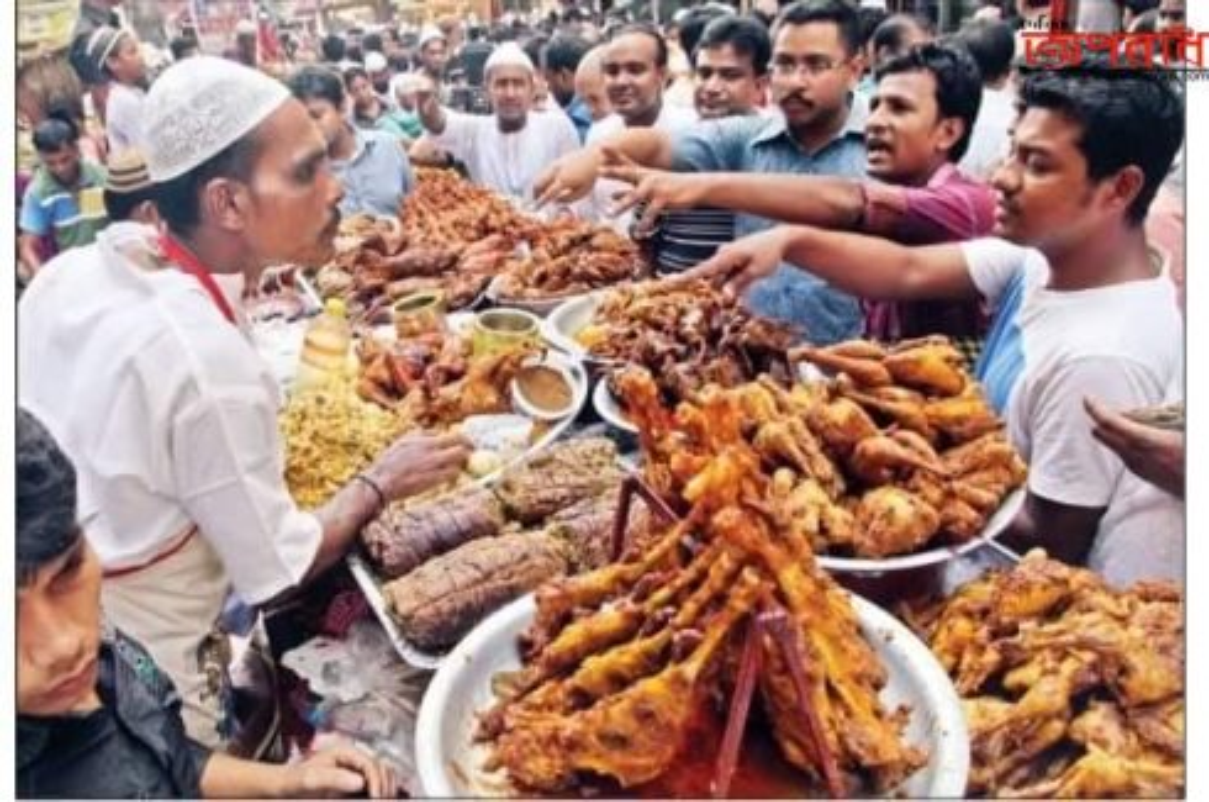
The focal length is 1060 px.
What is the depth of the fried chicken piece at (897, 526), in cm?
162.2
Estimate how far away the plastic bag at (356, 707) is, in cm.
168.7
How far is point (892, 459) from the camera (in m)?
1.732
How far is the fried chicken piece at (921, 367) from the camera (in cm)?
185.4
